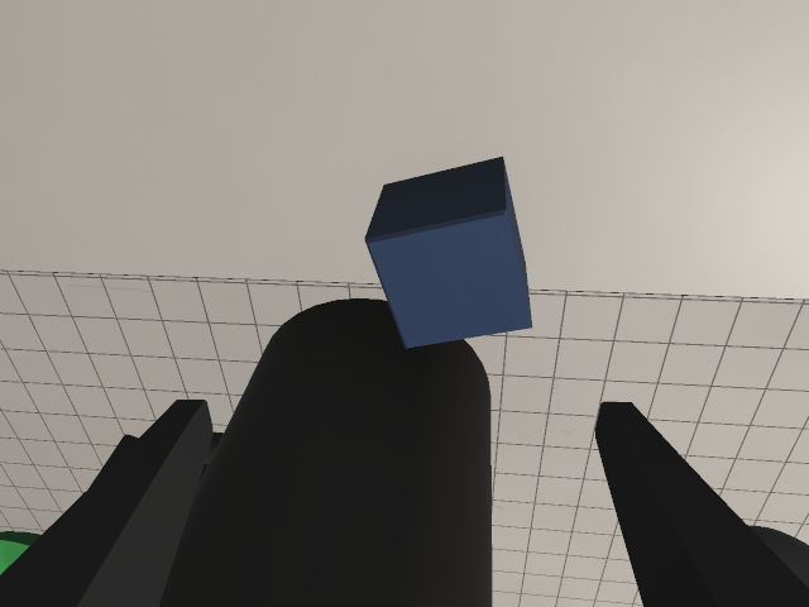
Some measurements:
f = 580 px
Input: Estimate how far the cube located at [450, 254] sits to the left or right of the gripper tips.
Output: Right: 1.0 cm
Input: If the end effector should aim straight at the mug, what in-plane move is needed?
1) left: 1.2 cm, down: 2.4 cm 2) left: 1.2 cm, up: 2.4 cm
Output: 1
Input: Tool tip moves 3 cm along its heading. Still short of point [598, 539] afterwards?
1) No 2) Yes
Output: 2
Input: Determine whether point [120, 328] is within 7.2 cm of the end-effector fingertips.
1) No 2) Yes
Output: 1
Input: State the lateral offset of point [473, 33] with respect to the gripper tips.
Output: Right: 1.5 cm
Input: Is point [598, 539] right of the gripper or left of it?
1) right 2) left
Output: 1
